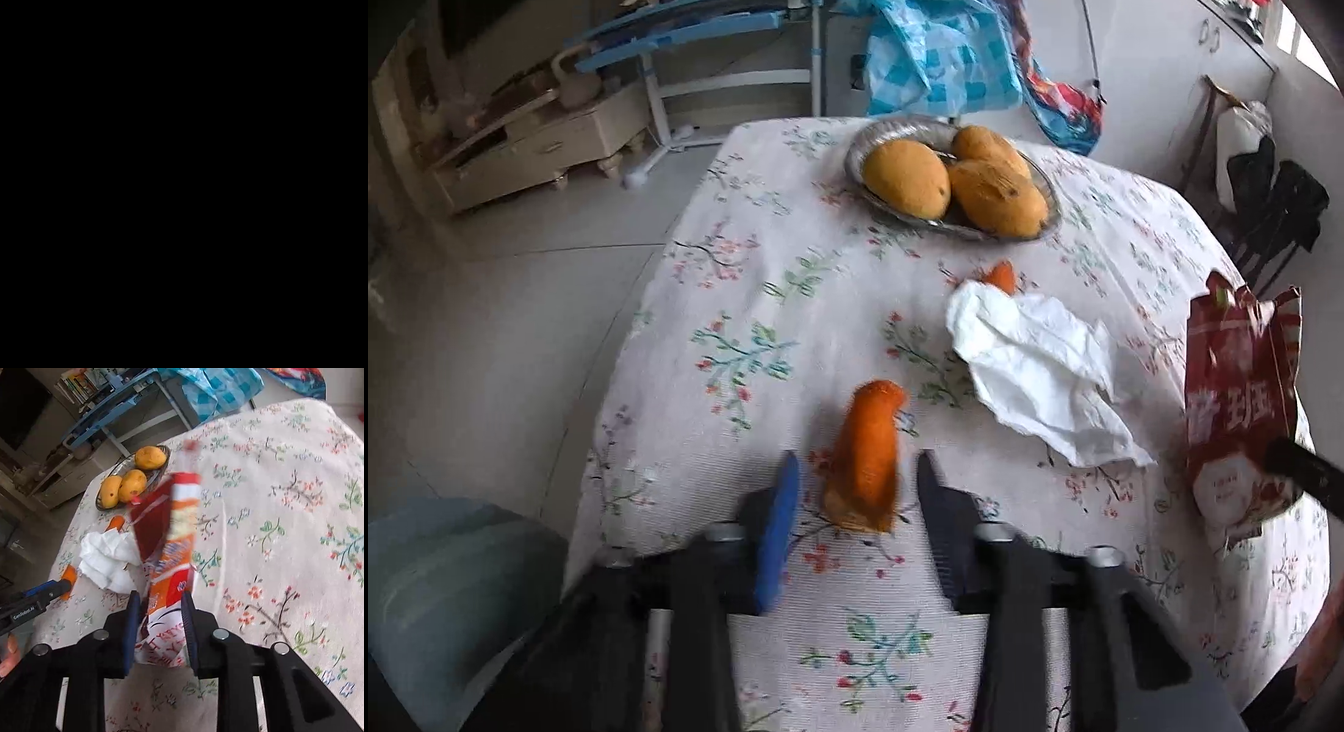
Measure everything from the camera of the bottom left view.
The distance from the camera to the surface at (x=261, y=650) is 0.07 meters.
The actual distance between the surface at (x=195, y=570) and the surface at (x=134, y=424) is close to 1.52 meters.
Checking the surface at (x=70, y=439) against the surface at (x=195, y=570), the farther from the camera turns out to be the surface at (x=70, y=439).
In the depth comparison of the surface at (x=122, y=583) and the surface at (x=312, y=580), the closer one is the surface at (x=312, y=580).
